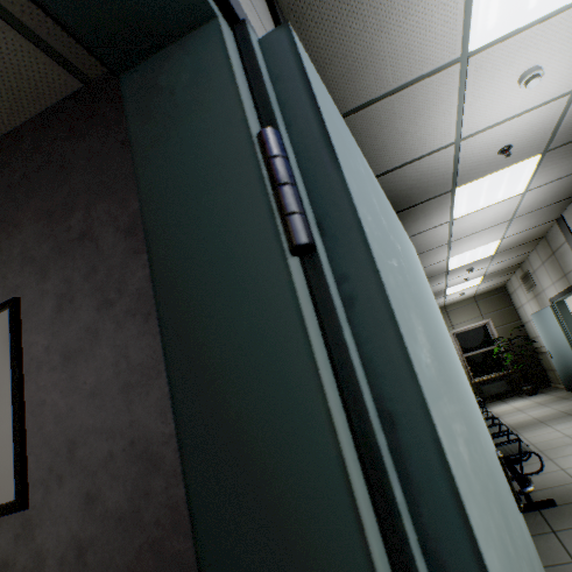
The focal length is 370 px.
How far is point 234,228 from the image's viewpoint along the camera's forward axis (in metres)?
0.50

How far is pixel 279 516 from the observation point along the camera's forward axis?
41 centimetres

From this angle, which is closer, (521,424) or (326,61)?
(326,61)

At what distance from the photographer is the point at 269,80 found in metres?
0.61

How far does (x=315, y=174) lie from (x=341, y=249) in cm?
13

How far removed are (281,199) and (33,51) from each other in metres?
1.99

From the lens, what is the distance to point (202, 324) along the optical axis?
492mm

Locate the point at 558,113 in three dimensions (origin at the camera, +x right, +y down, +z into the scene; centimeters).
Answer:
(252, -159, 325)

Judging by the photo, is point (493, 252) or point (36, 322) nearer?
point (36, 322)

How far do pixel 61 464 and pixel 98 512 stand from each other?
26cm

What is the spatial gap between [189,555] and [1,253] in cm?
167

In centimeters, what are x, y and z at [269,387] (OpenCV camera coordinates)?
(-2, 12, 44)

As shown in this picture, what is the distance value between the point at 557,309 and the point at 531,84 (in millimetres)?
7101

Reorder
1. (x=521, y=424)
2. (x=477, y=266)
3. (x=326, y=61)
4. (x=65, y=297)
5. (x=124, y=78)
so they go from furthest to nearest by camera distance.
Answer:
(x=477, y=266), (x=521, y=424), (x=326, y=61), (x=65, y=297), (x=124, y=78)

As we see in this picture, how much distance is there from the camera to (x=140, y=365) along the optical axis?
1499 millimetres

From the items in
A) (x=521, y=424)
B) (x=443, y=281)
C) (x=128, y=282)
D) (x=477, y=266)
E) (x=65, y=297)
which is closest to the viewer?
(x=128, y=282)

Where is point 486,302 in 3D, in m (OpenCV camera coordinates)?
(6.62, 0.53, 11.82)

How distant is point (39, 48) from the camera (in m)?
1.78

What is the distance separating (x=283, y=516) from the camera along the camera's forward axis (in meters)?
0.40

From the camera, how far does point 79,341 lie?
1643mm

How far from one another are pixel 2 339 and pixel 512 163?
464 centimetres

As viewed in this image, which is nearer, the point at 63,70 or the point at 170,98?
the point at 170,98

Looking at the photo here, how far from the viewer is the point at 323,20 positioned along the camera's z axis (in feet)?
6.36
